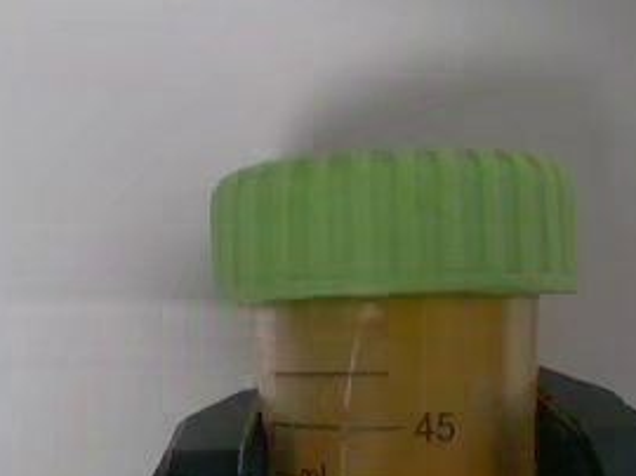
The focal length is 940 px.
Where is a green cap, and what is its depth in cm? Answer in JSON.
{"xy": [425, 220], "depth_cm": 7.8}
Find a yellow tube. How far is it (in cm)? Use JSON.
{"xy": [399, 397], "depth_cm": 8.0}
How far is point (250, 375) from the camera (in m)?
0.109
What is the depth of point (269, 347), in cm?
8.7
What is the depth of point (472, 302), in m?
0.082
